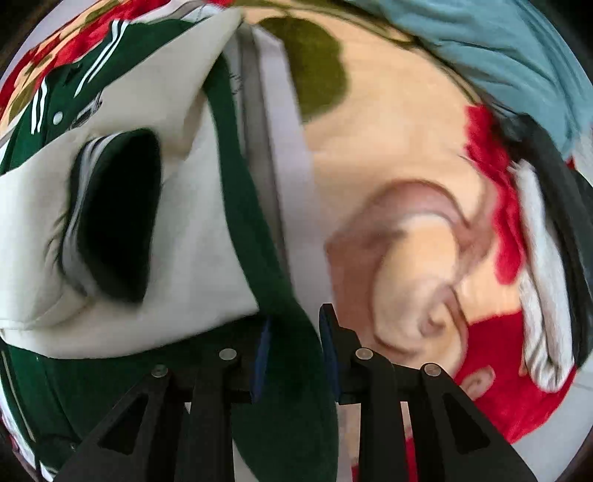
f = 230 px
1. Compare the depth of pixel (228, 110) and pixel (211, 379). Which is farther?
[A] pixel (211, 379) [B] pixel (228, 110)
[B] pixel (228, 110)
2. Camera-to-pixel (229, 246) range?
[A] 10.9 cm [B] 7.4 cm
[A] 10.9 cm
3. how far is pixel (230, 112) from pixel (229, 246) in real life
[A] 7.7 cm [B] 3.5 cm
[A] 7.7 cm
